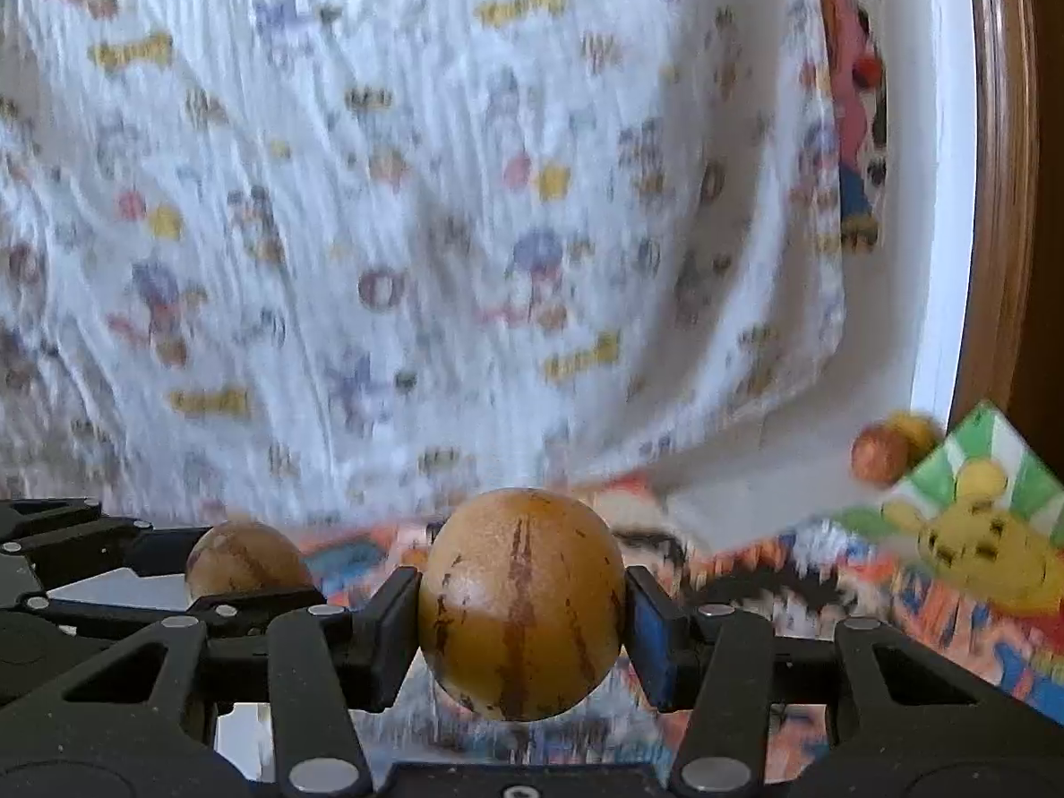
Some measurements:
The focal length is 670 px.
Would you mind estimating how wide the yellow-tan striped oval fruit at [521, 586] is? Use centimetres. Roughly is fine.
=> 4 cm
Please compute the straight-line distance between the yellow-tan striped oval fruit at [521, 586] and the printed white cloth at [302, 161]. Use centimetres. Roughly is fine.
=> Somewhere around 44 cm.
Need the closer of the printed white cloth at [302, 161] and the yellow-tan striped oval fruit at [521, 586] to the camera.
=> Pretty sure it's the yellow-tan striped oval fruit.
